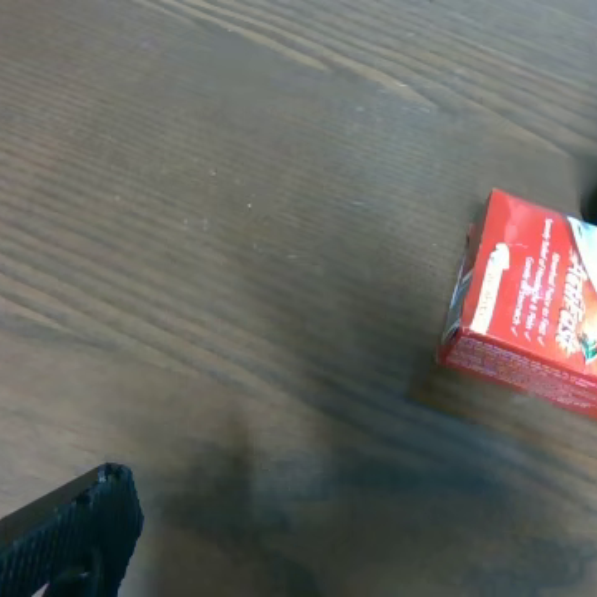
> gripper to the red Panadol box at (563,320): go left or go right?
right
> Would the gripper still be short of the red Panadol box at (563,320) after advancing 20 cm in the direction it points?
nope
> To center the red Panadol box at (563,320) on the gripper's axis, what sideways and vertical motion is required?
right 6.7 cm, down 2.1 cm
